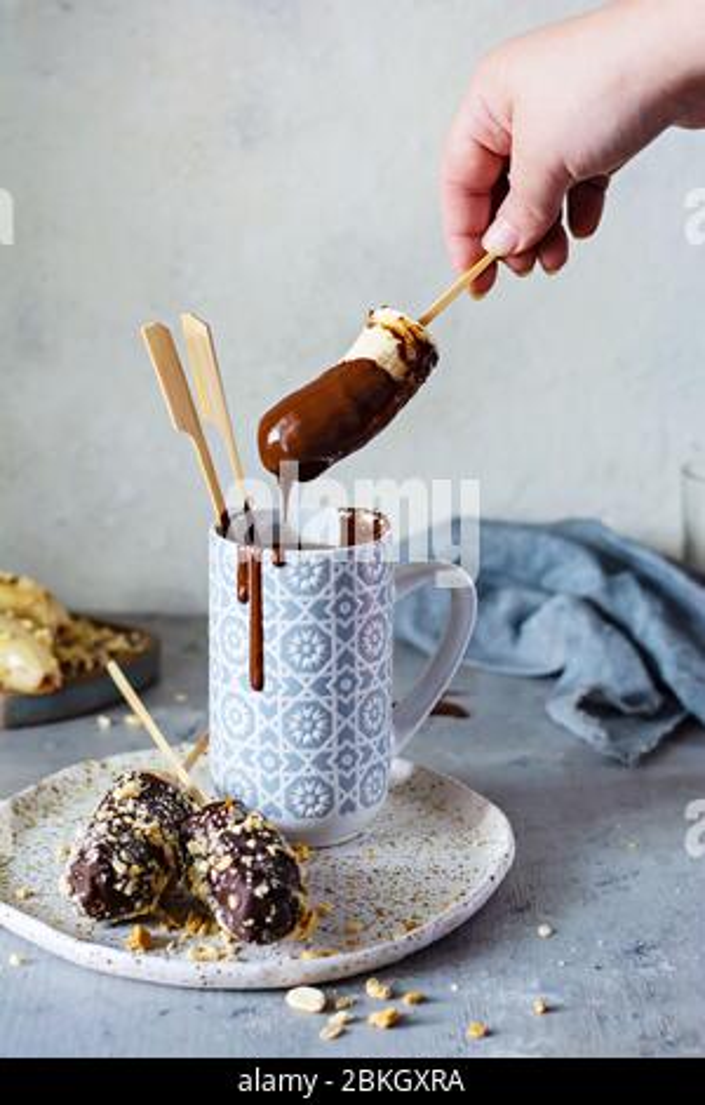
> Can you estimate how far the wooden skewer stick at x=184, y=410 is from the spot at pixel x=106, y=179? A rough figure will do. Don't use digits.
thirty centimetres
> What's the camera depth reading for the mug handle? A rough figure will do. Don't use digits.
ninety-seven centimetres
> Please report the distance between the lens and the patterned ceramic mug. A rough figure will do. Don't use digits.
ninety centimetres
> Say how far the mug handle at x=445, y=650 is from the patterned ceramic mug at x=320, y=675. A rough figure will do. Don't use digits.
eight centimetres
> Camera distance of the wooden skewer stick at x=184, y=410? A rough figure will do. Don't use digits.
ninety-three centimetres
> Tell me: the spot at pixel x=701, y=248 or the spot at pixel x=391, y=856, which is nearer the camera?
the spot at pixel x=391, y=856
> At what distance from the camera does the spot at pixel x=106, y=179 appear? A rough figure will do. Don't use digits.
one hundred nineteen centimetres
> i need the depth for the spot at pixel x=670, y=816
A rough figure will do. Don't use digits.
ninety-nine centimetres
